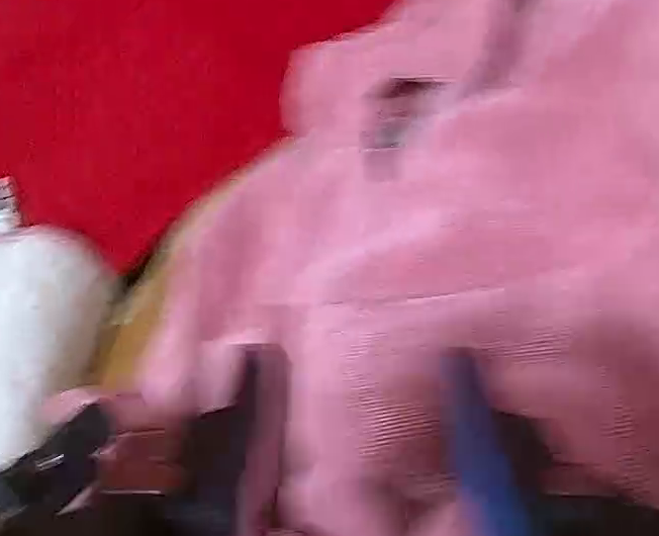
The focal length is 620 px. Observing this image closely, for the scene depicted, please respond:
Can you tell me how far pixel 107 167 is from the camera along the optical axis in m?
0.640

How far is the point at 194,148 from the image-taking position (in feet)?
1.803

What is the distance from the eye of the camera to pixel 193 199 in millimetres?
586

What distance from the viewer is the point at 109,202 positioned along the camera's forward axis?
2.198ft

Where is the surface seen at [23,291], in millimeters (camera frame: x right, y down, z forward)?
(-341, 34, 636)

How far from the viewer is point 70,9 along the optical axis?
1.793 ft

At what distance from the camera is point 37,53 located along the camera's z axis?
611mm

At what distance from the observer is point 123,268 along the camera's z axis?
718 millimetres

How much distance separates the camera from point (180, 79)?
1.692 feet

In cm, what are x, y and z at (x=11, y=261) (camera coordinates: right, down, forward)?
(-38.5, 0.1, 68.4)

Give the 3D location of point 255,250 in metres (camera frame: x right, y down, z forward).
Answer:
(-0.049, -0.011, 0.409)

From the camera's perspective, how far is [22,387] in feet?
1.899
